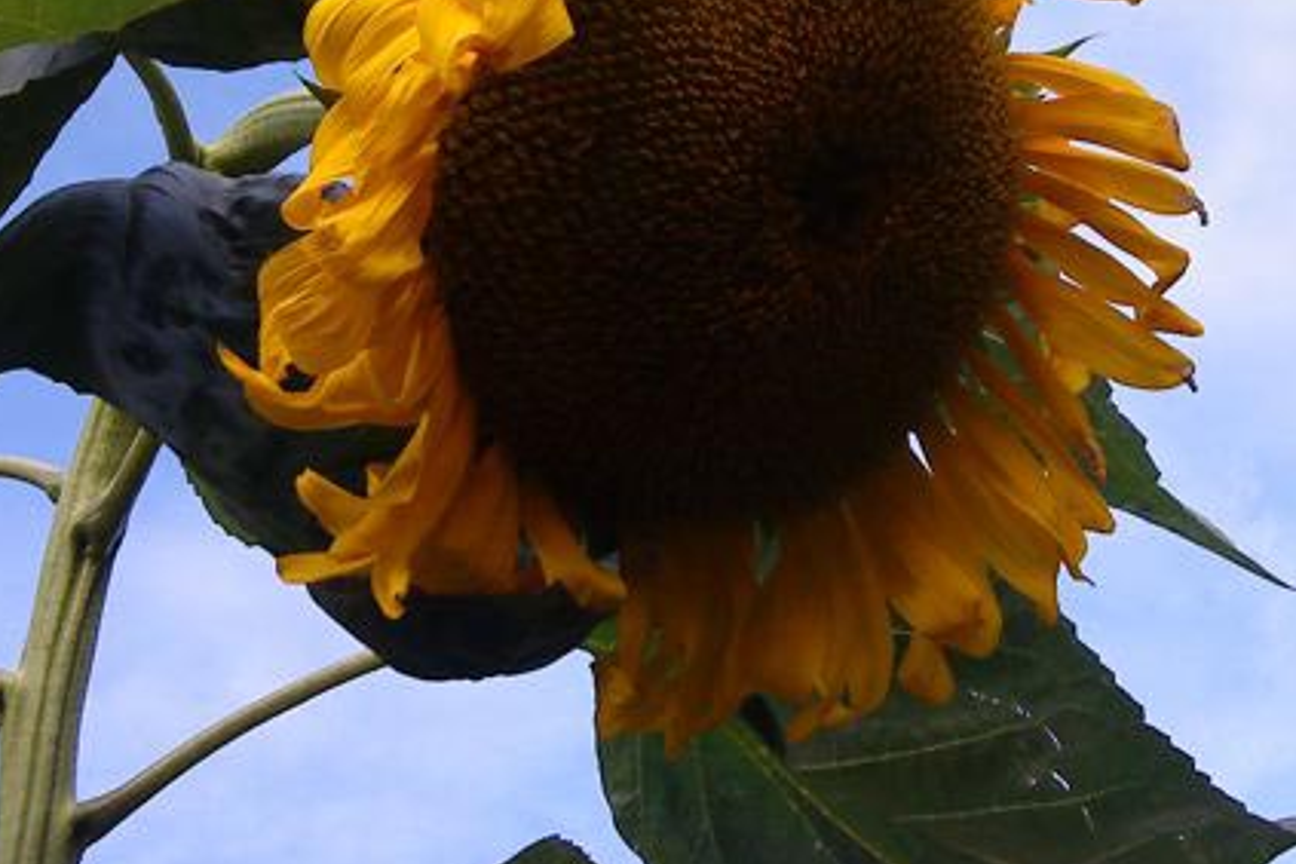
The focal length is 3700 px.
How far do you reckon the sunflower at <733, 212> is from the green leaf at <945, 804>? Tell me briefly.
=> About 23.2 centimetres.
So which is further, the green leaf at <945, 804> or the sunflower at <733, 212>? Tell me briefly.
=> The green leaf, by depth.
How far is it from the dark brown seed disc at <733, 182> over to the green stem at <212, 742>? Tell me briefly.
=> About 31.5 centimetres apart.
